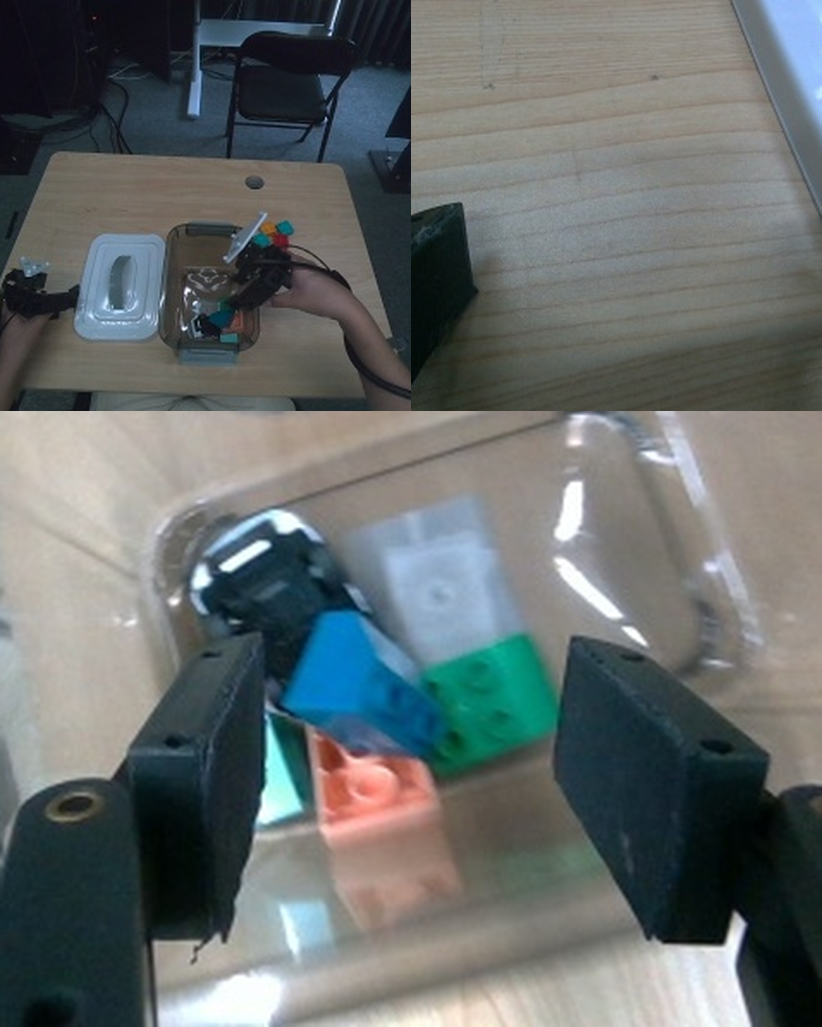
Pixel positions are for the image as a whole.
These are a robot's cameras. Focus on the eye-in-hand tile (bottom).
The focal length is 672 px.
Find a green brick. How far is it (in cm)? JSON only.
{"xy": [488, 702], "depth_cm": 20.5}
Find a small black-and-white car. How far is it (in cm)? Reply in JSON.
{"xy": [266, 575], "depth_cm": 18.9}
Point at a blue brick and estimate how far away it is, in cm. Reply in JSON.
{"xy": [358, 693], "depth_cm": 17.0}
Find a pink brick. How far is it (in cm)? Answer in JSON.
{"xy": [373, 803], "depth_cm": 18.2}
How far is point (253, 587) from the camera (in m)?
0.190
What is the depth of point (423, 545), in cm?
23.7
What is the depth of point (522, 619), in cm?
23.1
